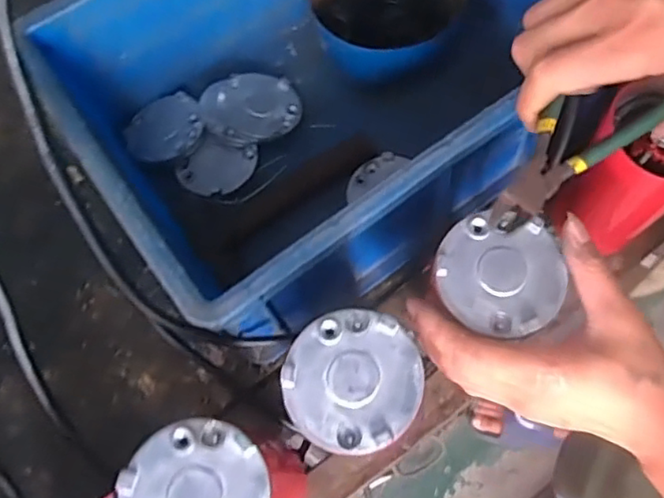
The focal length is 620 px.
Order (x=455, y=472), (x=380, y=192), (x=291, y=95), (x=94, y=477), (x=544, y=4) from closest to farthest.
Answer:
(x=544, y=4) < (x=380, y=192) < (x=94, y=477) < (x=291, y=95) < (x=455, y=472)

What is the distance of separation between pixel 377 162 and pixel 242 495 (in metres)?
0.323

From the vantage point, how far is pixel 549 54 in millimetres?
304

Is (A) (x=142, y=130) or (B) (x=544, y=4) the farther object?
(A) (x=142, y=130)

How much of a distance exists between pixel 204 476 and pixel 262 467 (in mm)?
30

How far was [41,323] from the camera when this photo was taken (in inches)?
22.00

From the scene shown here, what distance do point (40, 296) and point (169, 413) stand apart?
0.529ft

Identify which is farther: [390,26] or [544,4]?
[390,26]

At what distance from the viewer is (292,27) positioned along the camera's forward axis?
0.640m

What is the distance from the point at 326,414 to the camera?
0.336m

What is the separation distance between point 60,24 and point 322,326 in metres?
0.330

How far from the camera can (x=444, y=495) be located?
48.02 inches

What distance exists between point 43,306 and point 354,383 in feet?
1.127

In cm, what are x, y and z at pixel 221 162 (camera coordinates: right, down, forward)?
(-10.0, -8.0, 58.5)

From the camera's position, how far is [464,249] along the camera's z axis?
1.169 ft

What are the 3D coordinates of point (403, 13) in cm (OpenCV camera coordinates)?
(7.2, -23.5, 61.6)

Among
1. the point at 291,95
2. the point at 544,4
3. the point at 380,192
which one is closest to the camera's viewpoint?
the point at 544,4

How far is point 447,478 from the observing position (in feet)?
4.031

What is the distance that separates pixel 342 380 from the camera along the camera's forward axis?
339mm

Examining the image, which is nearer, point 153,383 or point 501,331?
point 501,331

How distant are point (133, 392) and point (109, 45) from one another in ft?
0.945

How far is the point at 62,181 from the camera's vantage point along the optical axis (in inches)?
17.22

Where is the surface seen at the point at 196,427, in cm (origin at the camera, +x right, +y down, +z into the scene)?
(-7.0, 9.4, 33.9)
